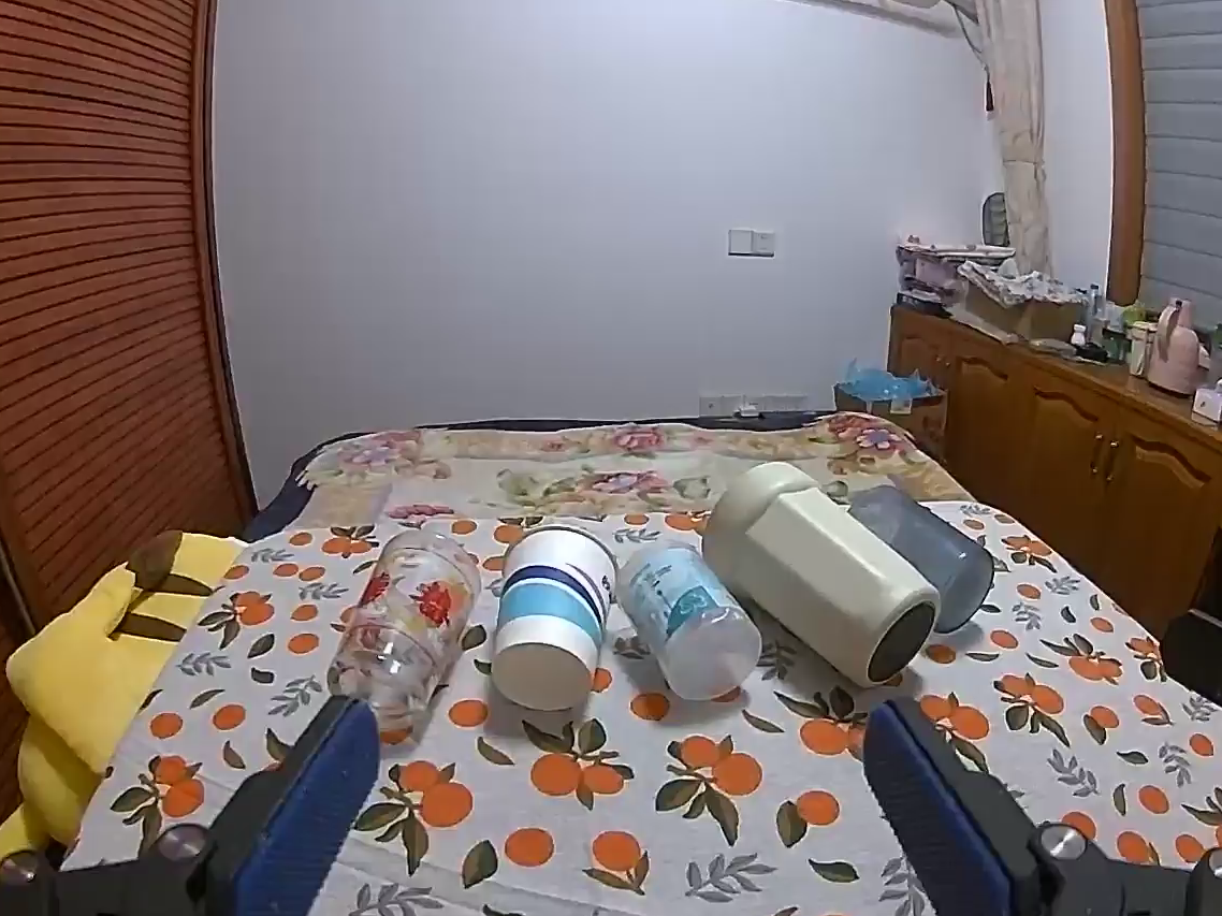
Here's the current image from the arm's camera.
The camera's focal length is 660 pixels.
Judging by the photo, is the large cream cup at (x=817, y=582) more to the left or more to the right than the cluttered wooden sideboard at (x=1113, y=410)?
=> Left.
The blue-grey cup at (x=935, y=555) stays put; if you carried the orange-print cloth at (x=629, y=883) there, would you move it right or left across the image?
=> Right.
does moving the orange-print cloth at (x=629, y=883) to the yellow plush mean bringing it closer to the camera or farther from the camera?
=> Farther.
In the image, to move the cluttered wooden sideboard at (x=1113, y=410) to the large cream cup at (x=817, y=582), is the direction down or up?
=> Down.
Is the white-and-blue paper cup at (x=549, y=630) too wide to fit between the fingers when they open to 1.4 in? (yes/no)
=> Yes.
Is the width of the large cream cup at (x=817, y=582) small enough for fingers that open to 2 in? (yes/no)
=> No.
